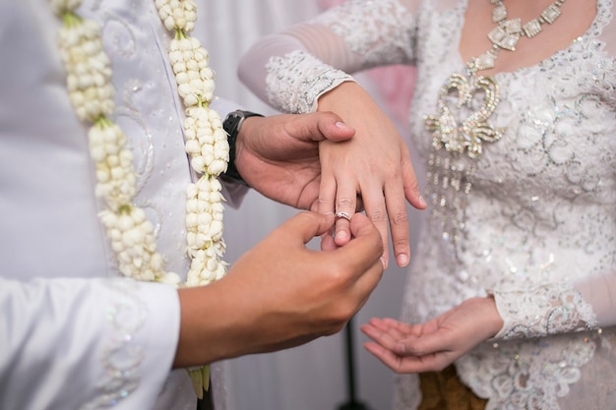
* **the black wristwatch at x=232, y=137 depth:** 61.4 cm
